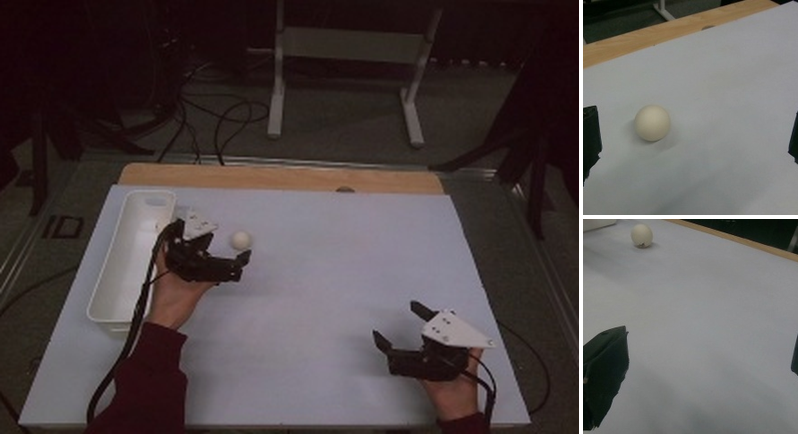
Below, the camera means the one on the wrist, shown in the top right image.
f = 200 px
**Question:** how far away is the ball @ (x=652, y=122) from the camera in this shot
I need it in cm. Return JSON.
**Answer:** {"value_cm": 19.9}

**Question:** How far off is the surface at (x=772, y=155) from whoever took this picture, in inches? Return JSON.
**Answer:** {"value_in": 8.9}

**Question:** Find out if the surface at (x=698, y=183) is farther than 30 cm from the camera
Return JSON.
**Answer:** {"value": false}

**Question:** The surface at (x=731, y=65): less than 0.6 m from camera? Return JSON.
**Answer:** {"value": true}

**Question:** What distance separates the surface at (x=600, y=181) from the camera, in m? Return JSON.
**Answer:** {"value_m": 0.188}

